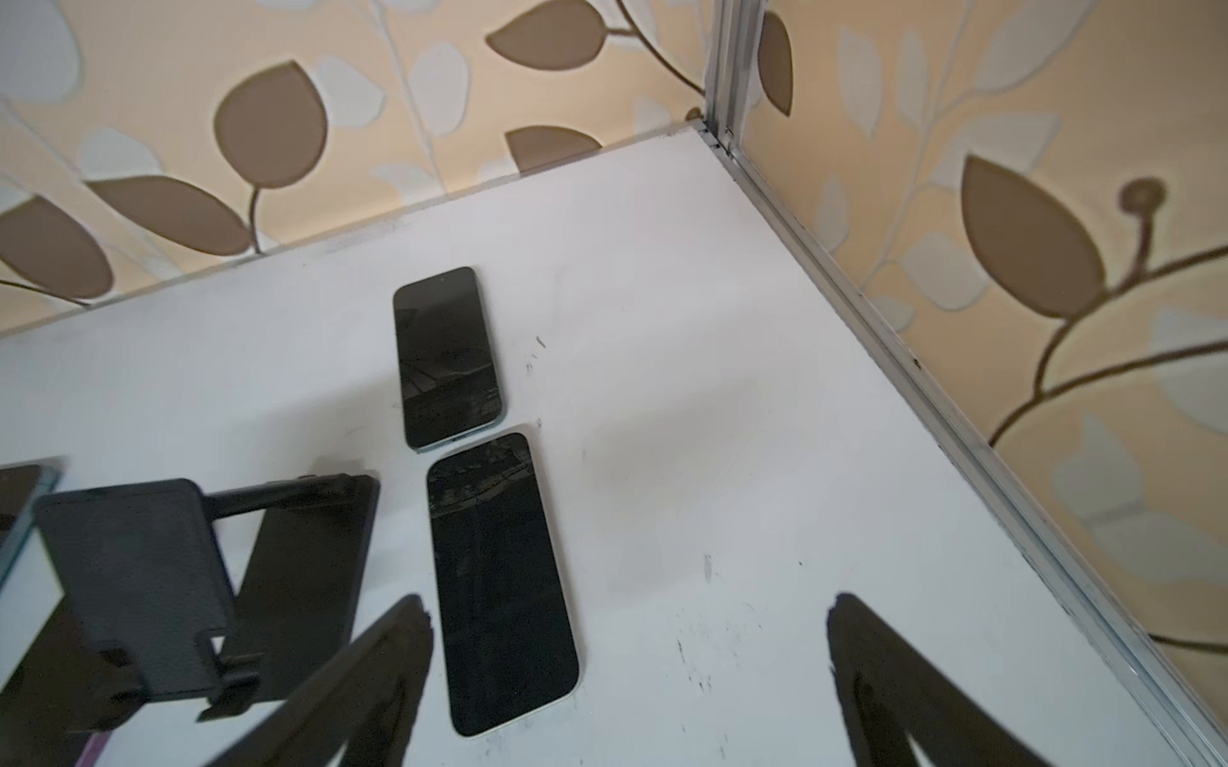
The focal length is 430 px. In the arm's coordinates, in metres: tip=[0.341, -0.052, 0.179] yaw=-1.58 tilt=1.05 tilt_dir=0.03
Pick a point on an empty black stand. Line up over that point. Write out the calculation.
Empty black stand: pixel (139, 583)
Going straight down, the gripper lands at: (649, 658)
Error right in the image ≈ -0.209 m
Error up in the image ≈ 0.020 m
Image right, in the arm's axes = (cos(yaw), sin(yaw)) = (cos(-1.58), sin(-1.58)) = (-0.009, -1.000)
Image up, in the arm's axes = (-sin(yaw), cos(yaw)) = (1.000, -0.009)
Move = error right * image right + error up * image up = -0.209 * (-0.009, -1.000) + 0.020 * (1.000, -0.009) = (0.022, 0.209) m
Goal = tip + move = (0.341, -0.052) + (0.022, 0.209) = (0.363, 0.157) m
Distance to move = sqrt(0.022^2 + 0.209^2) = 0.210 m
Lined up before the move (within 0.02 m)? 0.210 >= 0.02, so no
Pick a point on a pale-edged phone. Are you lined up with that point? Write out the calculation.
Pale-edged phone: pixel (499, 583)
Going straight down, the gripper lands at: (649, 658)
Error right in the image ≈ -0.088 m
Error up in the image ≈ 0.035 m
Image right, in the arm's axes = (cos(yaw), sin(yaw)) = (cos(-1.58), sin(-1.58)) = (-0.009, -1.000)
Image up, in the arm's axes = (-sin(yaw), cos(yaw)) = (1.000, -0.009)
Move = error right * image right + error up * image up = -0.088 * (-0.009, -1.000) + 0.035 * (1.000, -0.009) = (0.036, 0.088) m
Goal = tip + move = (0.341, -0.052) + (0.036, 0.088) = (0.377, 0.036) m
Distance to move = sqrt(0.036^2 + 0.088^2) = 0.095 m
Lined up (within 0.02 m)? 0.095 >= 0.02, so no
